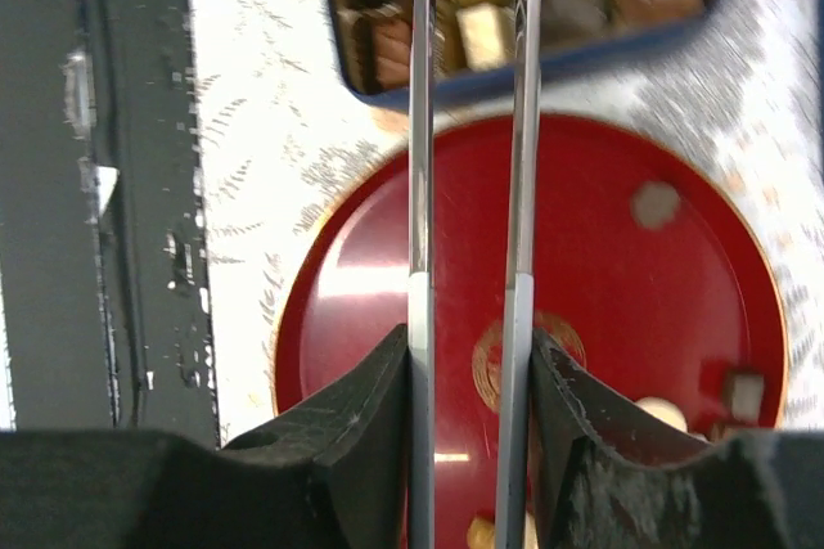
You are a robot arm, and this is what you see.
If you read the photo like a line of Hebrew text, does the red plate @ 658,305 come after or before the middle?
before

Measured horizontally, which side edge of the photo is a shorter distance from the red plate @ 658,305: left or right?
right

